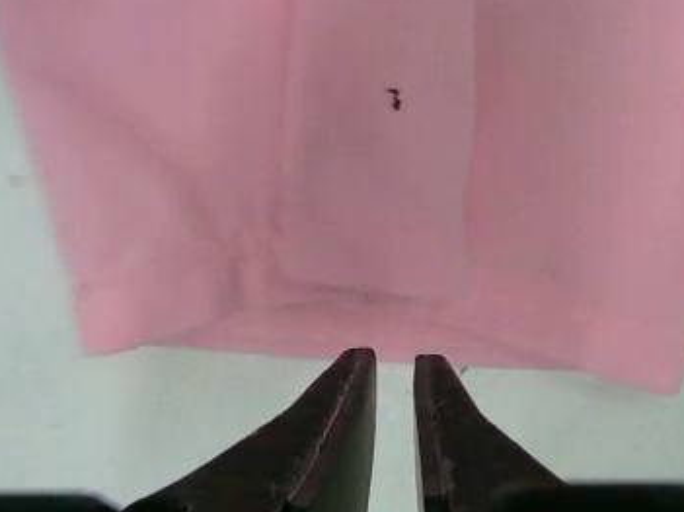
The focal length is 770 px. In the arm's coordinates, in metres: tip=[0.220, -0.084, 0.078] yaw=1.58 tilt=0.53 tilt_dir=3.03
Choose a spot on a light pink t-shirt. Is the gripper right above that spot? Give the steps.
Light pink t-shirt: at (406, 78)
Spot straight below the gripper: (387, 276)
Offset right in the image ≈ 0.005 m
Offset up in the image ≈ 0.050 m
Image right, in the arm's axes = (cos(yaw), sin(yaw)) = (cos(1.58), sin(1.58)) = (-0.009, 1.000)
Image up, in the arm's axes = (-sin(yaw), cos(yaw)) = (-1.000, -0.009)
Move = offset right · image right + offset up · image up = 0.005 · (-0.009, 1.000) + 0.050 · (-1.000, -0.009) = (-0.050, 0.005) m
New position = tip + move = (0.220, -0.084) + (-0.050, 0.005) = (0.170, -0.079) m
Length of the move = √((-0.050)² + 0.005²) = 0.050 m
Lined up (within 0.02 m)? 0.050 ≥ 0.02, so no
